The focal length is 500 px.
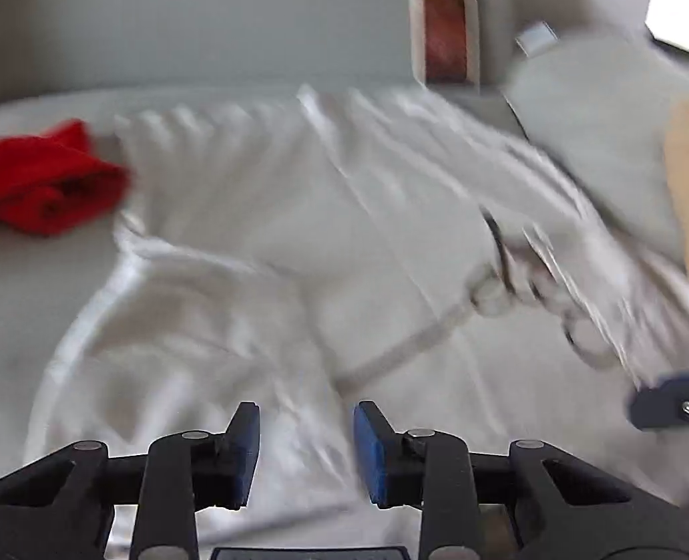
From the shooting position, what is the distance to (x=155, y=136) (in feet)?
1.47

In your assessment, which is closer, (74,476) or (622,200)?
(74,476)

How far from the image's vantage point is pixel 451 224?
33.2 cm

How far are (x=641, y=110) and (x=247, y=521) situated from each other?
1.764 ft

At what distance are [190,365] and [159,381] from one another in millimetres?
17

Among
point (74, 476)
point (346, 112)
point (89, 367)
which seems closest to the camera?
point (74, 476)

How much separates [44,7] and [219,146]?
464 mm

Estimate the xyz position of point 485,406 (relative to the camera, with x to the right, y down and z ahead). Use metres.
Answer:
(0.061, 0.053, 0.202)

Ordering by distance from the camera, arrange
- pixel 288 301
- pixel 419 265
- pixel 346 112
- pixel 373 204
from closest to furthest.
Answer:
pixel 288 301 → pixel 419 265 → pixel 373 204 → pixel 346 112

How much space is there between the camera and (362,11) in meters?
0.60

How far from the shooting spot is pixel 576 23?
716 millimetres

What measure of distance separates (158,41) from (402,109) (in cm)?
35.9

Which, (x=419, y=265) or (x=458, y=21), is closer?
(x=419, y=265)

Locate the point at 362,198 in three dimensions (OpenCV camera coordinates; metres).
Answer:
(0.013, -0.060, 0.364)

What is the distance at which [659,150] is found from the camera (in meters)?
0.40

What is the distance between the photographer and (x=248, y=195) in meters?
0.37

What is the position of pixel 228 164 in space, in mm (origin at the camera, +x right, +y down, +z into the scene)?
(-97, -98, 406)

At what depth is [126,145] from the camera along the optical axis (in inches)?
17.12

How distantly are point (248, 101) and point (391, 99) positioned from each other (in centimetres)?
16.4

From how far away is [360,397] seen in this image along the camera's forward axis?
20.4 cm

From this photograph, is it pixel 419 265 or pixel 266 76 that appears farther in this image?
pixel 266 76

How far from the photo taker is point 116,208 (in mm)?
344

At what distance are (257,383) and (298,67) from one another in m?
0.53
